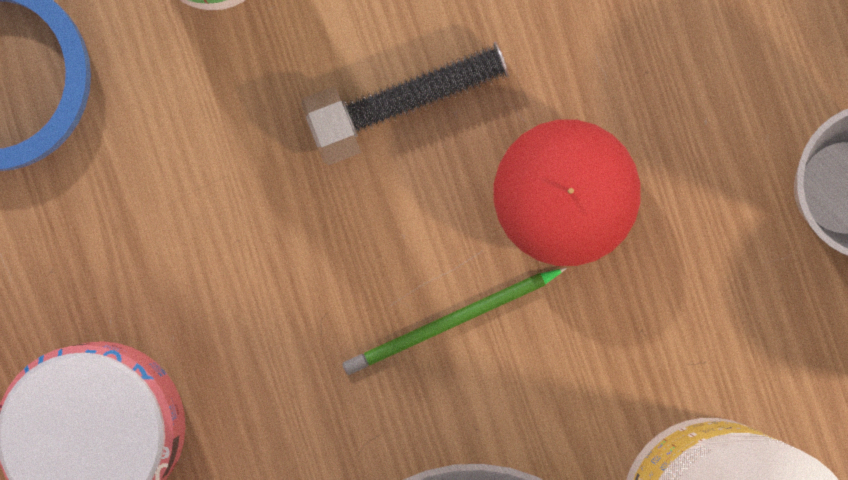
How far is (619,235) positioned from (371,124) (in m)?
0.14

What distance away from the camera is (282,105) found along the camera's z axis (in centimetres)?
162.3

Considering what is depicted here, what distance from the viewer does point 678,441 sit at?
152.5 cm

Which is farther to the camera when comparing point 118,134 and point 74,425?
point 118,134

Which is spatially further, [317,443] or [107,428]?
[317,443]

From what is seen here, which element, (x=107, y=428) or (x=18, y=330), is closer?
(x=107, y=428)

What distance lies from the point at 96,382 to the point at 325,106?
18.7 cm

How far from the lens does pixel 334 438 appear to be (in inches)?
63.83

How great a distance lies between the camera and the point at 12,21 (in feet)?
5.32

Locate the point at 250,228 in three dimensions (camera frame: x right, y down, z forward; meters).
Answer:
(-0.087, -0.006, 1.622)

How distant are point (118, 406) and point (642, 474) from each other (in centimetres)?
25.3

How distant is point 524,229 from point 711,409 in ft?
0.47

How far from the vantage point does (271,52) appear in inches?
63.90

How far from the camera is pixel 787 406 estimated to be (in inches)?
63.87

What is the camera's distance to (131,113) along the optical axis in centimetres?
162.3

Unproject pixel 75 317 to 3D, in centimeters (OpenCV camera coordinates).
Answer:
(-17.5, 3.9, 162.1)

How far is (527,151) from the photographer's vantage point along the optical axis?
61.70 inches
